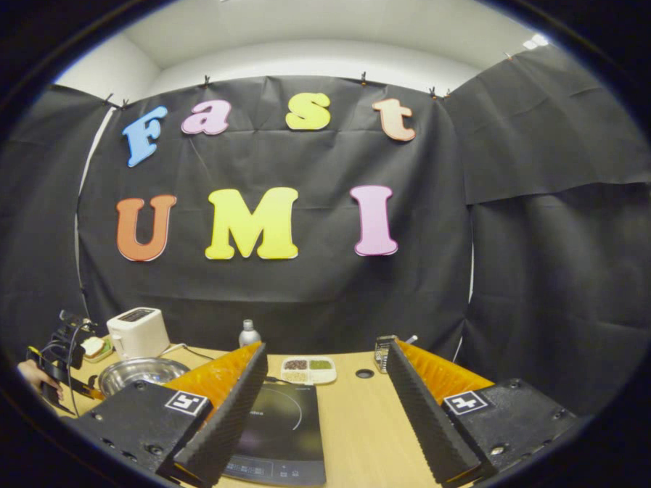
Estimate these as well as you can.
Q1. farther from camera: pixel (x=522, y=234) or pixel (x=439, y=350)?
A1. pixel (x=439, y=350)

Q2. what is distance between pixel (x=271, y=186) and pixel (x=355, y=93)
I need it in inches. A rough figure will do.
A2. 30 in

Q3. does pixel (x=501, y=287) sit closer to the lens than pixel (x=355, y=93) does
Write 1 for yes and 0 for no.
A3. 1

Q4. Where along the depth axis is pixel (x=285, y=286), counting from the camera, in inches? A rough figure will do.
A4. 33 in

Q5. Say the depth of pixel (x=256, y=236). I need it in inches. A rough figure will do.
A5. 34 in

